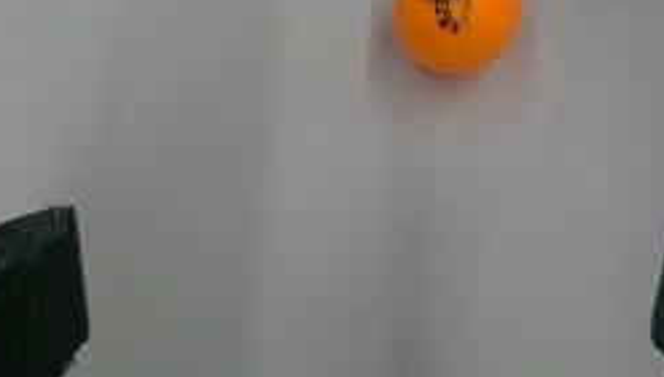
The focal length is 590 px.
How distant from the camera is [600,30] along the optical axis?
20.5cm

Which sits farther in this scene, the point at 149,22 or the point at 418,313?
the point at 149,22

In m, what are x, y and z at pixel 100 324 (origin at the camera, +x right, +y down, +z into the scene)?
(-0.085, 0.050, 0.212)

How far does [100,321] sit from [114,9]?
5.00 inches

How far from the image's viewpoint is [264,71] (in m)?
0.223

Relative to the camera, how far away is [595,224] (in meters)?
0.191

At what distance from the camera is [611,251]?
188 mm

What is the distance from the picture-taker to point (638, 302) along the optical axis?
18.4 centimetres

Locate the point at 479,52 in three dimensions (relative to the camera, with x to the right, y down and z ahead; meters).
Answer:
(0.045, -0.042, 0.181)

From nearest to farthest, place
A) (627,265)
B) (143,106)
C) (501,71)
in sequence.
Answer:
1. (627,265)
2. (501,71)
3. (143,106)

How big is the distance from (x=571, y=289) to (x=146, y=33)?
0.609 ft

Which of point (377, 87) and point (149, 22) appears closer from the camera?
point (377, 87)

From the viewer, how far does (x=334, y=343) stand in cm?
19.6

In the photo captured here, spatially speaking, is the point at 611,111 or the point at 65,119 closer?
the point at 611,111

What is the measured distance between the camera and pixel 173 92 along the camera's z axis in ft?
0.748

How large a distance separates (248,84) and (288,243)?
64 mm

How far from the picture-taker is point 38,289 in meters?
0.073

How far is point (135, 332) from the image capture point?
20.9cm

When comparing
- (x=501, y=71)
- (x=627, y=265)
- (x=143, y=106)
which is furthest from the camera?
(x=143, y=106)

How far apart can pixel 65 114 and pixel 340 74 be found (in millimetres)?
113

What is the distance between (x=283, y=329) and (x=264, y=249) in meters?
0.029

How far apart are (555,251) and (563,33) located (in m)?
0.077

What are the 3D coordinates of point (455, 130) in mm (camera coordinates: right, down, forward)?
(43, -20, 206)
